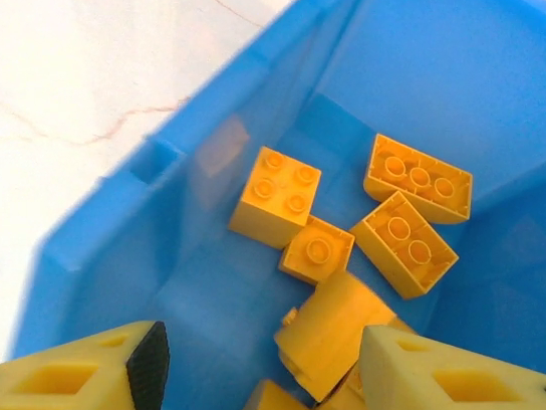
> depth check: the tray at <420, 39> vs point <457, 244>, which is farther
Point <457, 244>.
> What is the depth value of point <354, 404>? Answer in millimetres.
171 millimetres.
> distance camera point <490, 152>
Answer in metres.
0.229 metres.
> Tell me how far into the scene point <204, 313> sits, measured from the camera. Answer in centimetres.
19.0 centimetres.
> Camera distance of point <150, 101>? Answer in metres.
0.230 metres.
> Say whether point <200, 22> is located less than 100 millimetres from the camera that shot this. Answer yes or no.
No.
